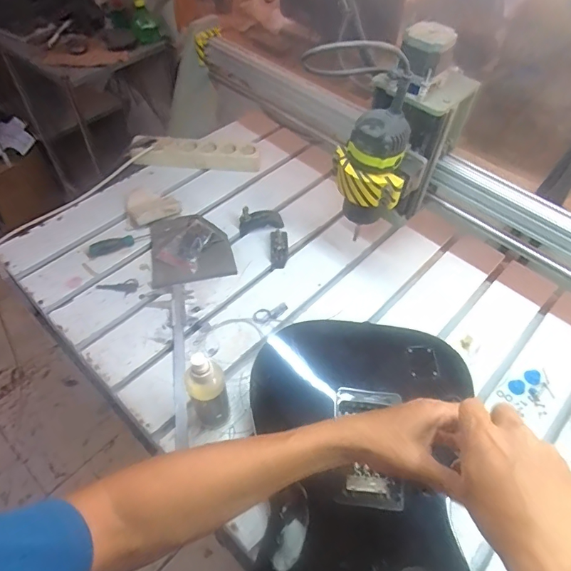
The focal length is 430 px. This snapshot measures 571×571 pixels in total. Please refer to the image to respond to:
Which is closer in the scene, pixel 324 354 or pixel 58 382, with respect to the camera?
pixel 324 354

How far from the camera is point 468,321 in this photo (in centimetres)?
74.9

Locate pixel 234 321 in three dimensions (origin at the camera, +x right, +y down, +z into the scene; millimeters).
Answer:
(-86, 61, 730)

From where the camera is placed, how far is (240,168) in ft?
3.13

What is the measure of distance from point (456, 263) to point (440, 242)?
0.06 meters

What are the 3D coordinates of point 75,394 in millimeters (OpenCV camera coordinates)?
(-727, 377, 1490)

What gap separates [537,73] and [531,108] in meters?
0.07

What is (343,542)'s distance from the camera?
0.50 metres

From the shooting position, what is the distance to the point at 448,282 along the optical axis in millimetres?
802

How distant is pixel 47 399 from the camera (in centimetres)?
145.3

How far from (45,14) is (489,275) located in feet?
5.21

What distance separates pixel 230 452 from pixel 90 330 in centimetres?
43.3

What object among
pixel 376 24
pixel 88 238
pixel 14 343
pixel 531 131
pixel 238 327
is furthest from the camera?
pixel 14 343

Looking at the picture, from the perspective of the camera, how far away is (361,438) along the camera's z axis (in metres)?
0.41

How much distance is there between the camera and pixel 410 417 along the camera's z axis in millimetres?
417

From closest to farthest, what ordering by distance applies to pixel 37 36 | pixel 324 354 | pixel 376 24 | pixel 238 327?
pixel 324 354, pixel 238 327, pixel 376 24, pixel 37 36

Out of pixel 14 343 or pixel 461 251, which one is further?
pixel 14 343

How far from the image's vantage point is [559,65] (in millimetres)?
911

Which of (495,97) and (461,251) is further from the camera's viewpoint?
(495,97)

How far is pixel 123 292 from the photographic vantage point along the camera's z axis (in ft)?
2.50

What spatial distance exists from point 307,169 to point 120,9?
2.932 ft

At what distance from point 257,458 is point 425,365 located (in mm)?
312

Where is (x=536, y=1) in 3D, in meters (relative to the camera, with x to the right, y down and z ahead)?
(0.518, -0.585, 0.886)
